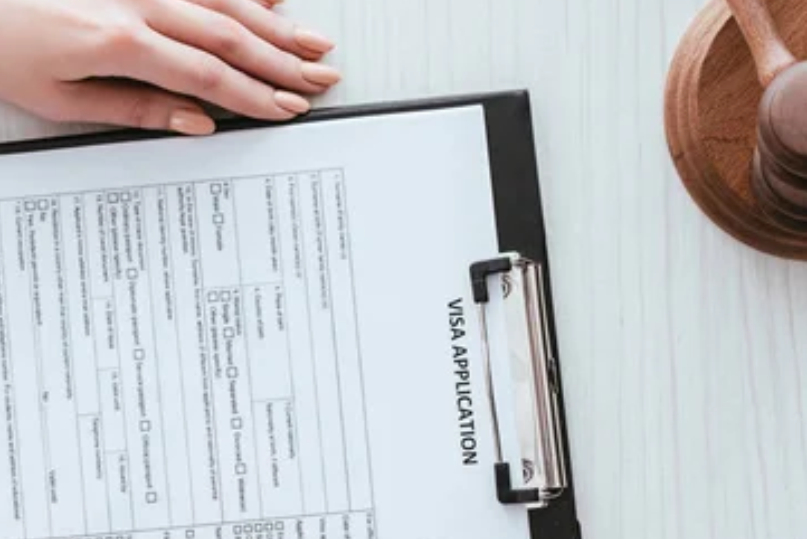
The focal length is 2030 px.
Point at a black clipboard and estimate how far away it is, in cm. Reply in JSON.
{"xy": [546, 522], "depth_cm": 79.5}
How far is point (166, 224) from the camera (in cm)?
80.5
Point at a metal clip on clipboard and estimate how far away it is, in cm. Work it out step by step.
Location: (524, 381)
Edges: (508, 256), (537, 508)
Span in the image = √((537 − 508)² + (508 − 256)²) = 254 px
True span ≈ 9.8 cm
Distance from the camera = focal length × true span ÷ span in the image = 2030 × 9.8 ÷ 254 = 78.3 cm
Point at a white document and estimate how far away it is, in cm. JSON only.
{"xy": [135, 396], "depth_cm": 80.3}
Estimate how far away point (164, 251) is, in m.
0.81
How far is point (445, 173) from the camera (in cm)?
79.9
